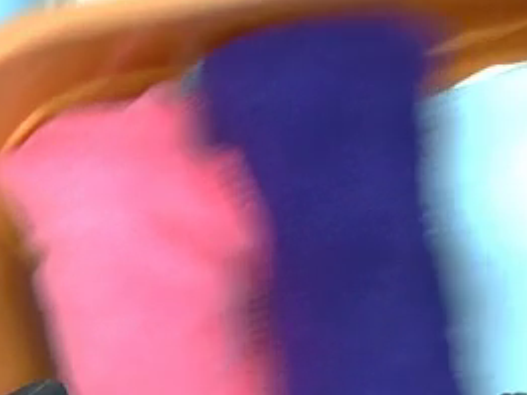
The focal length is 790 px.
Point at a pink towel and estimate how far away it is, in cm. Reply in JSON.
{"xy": [137, 220], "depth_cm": 23.5}
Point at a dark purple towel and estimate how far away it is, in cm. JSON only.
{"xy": [316, 99], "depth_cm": 22.5}
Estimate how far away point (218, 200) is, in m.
0.238
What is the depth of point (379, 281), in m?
0.235
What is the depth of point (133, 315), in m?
0.239
